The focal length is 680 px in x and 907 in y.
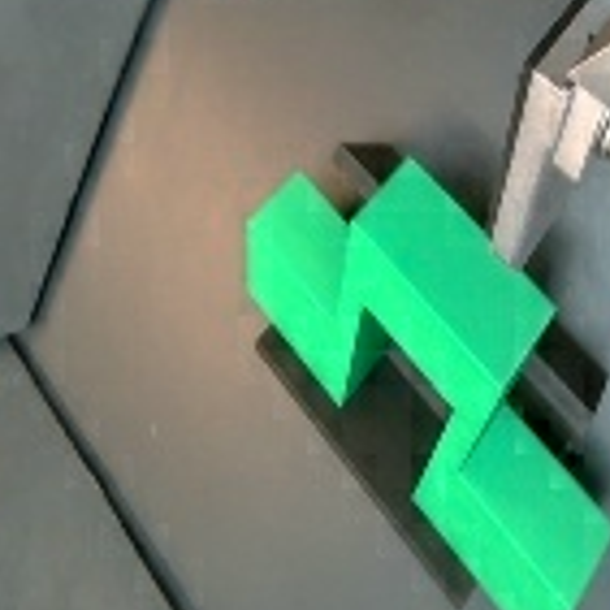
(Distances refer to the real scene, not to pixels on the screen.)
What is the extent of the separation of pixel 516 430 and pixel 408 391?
0.062m

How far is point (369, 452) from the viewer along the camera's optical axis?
11.57 inches

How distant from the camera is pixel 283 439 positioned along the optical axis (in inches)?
13.93

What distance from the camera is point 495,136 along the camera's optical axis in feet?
0.920

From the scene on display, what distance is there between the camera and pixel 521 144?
0.113 m

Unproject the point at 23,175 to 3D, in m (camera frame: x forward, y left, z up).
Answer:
(0.392, 0.162, 0.057)

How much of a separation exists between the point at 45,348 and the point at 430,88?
0.923ft

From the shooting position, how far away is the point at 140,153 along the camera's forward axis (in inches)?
14.97

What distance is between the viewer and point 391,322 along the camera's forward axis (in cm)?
22.8

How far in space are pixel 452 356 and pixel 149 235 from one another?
0.224 meters

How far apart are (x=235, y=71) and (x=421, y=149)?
0.106m

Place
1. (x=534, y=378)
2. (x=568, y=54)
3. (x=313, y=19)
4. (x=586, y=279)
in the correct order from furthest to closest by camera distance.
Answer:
(x=313, y=19) → (x=586, y=279) → (x=534, y=378) → (x=568, y=54)

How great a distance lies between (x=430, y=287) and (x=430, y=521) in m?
0.105

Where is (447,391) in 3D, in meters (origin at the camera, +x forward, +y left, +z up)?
(0.222, -0.047, -0.021)

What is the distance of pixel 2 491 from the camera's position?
0.417m

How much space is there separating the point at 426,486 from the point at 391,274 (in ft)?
0.282

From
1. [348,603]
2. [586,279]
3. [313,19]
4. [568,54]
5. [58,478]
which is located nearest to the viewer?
[568,54]

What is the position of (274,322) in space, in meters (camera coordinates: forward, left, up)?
(0.308, 0.013, -0.005)

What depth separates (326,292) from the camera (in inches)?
10.58

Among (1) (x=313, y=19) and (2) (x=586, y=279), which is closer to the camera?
(2) (x=586, y=279)

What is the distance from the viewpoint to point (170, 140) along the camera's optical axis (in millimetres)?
368

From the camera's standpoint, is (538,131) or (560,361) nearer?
(538,131)

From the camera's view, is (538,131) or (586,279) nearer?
(538,131)
